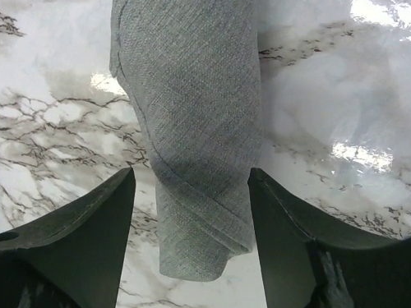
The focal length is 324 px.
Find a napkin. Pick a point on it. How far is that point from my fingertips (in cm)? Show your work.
Where the fingertips would meet: pixel (191, 176), depth ≈ 14.9 cm
Napkin: pixel (195, 82), depth ≈ 14.1 cm
Forward = object depth - fingertip depth = 14.1 - 14.9 = -0.8 cm
Right of the fingertips ≈ 0.2 cm
Down from the fingertips ≈ -4.2 cm
Straight-line distance = √(forward² + right² + down²) = √((-0.8)² + 0.2² + (-4.2)²) = 4.3 cm
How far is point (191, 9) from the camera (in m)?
0.131
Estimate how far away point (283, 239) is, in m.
0.085
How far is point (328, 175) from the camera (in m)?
0.174
